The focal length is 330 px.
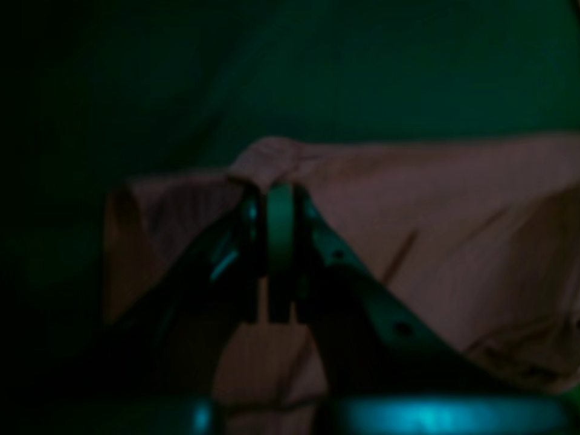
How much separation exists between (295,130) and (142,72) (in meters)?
0.098

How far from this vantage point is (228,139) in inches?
7.92

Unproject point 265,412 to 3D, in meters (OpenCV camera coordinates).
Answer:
(-0.017, 0.131, 0.218)

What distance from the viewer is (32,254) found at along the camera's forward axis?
16.2 cm

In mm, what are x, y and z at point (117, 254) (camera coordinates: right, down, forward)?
(-96, 21, 178)

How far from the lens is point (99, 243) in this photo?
17.4cm

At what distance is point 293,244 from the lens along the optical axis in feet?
0.327

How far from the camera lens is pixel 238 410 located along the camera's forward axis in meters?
0.211

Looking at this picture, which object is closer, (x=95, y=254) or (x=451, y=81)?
(x=95, y=254)

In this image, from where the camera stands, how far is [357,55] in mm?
236

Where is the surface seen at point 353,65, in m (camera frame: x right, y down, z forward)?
(0.045, -0.108, 0.236)

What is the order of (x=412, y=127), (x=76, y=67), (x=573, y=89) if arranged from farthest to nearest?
(x=573, y=89), (x=412, y=127), (x=76, y=67)

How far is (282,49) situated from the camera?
0.211m

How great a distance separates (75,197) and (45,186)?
0.57 inches

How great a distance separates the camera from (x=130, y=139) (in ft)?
0.582

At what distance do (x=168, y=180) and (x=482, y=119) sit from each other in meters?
0.267

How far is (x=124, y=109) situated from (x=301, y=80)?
0.370ft

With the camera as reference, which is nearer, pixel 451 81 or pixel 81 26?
pixel 81 26

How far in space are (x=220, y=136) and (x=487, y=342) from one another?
0.977 ft

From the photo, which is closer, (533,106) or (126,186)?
(126,186)

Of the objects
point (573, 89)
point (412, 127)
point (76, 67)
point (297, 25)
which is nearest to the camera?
point (76, 67)

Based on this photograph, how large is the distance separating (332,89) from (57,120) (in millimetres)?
169

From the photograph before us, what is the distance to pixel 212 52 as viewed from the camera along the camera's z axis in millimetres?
193
